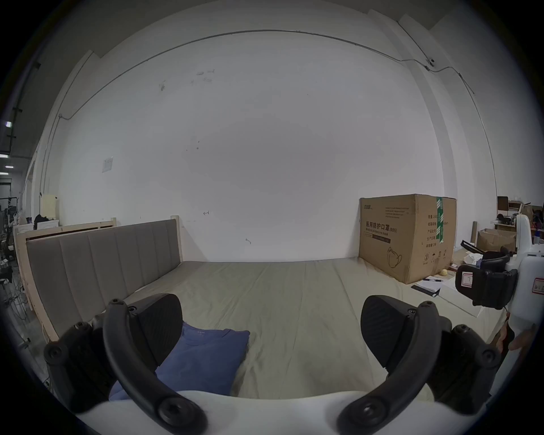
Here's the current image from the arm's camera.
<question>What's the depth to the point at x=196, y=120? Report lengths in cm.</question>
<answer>Around 114.2 cm.</answer>
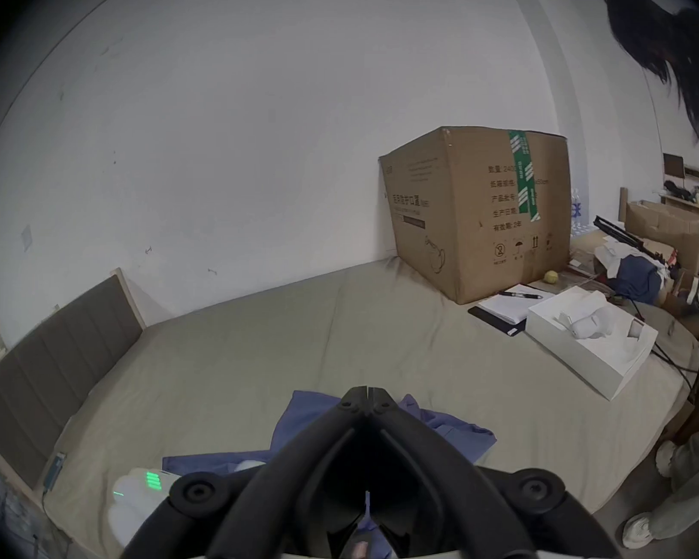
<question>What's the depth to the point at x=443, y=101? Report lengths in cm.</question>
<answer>Around 97.1 cm.</answer>
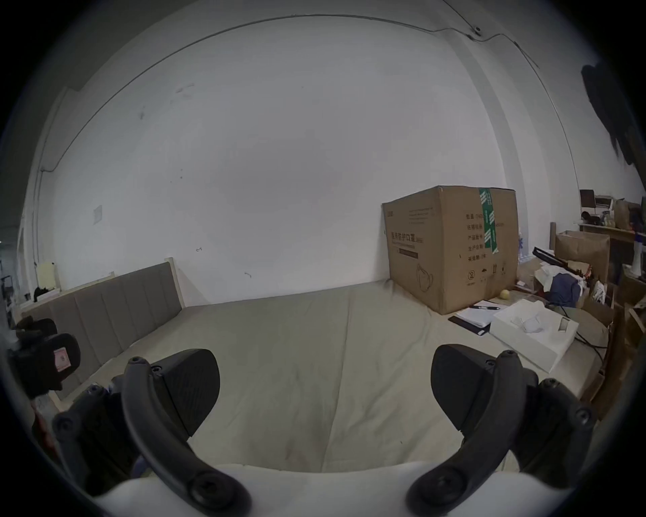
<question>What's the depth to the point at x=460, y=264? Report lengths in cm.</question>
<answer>Around 60.9 cm.</answer>
